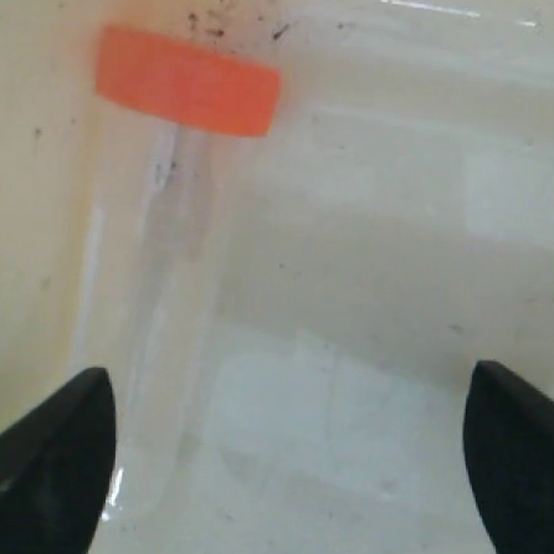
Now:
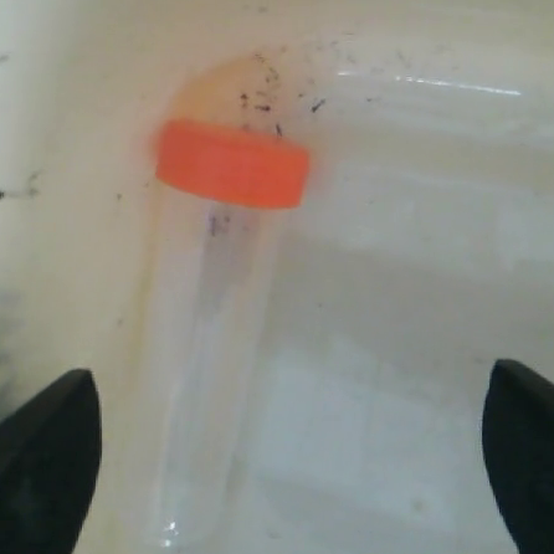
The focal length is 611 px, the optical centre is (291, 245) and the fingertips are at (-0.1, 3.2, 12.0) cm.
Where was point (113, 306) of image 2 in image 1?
[35, 264]
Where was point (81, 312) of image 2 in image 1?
out of view
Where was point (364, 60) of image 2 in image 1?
out of view
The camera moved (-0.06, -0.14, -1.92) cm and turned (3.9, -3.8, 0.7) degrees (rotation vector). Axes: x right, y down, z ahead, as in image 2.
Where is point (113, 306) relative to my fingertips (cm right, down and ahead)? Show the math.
Match in image 1: (35, 264)
Lens distortion: small
Without the rotation = (35, 264) rotated by (-3.9, 3.8, -0.7) degrees = (81, 308)
Shift in x = 81 − 113 = -32 px
Pixels from centre = 81 − 291 = -210 px
Depth = (focal length × move right − pixels from centre × move ahead) / shift = (611 × (-0.06) − (-210) × (-1.92)) / (-32) = (-36.66 − 403.2) / (-32) = -439.86 / (-32) = 13.7 cm
Right of the camera = (x − centre x) × depth / focal length = (113 − 291) × 13.7 / 611 = -4.0 cm
Down from the camera = (y − centre y) × depth / focal length = (306 − 245) × 13.7 / 611 = 1.4 cm
Offset = (right, down, depth) − fingertips = (-4.0, 1.4, 13.7) − (-0.1, 3.2, 12.0) = (-3.9, -1.8, 1.7) cm
Would the fingertips close on that exact spot? no
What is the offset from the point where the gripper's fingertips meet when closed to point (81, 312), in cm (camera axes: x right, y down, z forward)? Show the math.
Match in image 1: out of view, so can't triangulate
Estimated depth ≈ 13.4 cm
Right of the camera = (x − centre x) × depth / focal length = (81 − 291) × 13.4 / 611 = -4.6 cm
Down from the camera = (y − centre y) × depth / focal length = (312 − 245) × 13.4 / 611 = 1.5 cm
Offset = (right, down, depth) − fingertips = (-4.6, 1.5, 13.4) − (-0.1, 3.2, 12.0) = (-4.5, -1.7, 1.4) cm
Would the fingertips close on that exact spot? no
